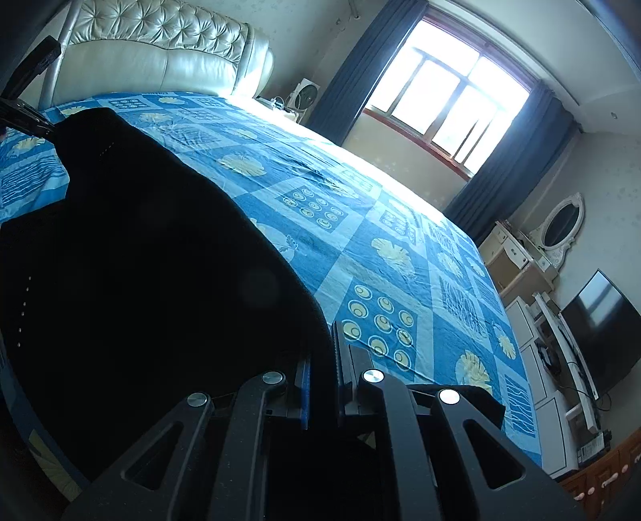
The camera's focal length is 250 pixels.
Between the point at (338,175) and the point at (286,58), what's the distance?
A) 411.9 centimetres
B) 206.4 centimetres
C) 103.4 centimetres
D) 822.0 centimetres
B
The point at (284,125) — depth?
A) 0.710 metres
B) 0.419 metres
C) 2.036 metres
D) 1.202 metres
D
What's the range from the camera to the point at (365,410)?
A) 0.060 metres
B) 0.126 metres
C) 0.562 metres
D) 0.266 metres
A
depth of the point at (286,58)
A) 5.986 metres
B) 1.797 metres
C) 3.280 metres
B
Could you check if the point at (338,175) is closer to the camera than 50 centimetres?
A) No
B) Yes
A
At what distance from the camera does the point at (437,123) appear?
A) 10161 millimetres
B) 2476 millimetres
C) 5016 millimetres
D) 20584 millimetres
B
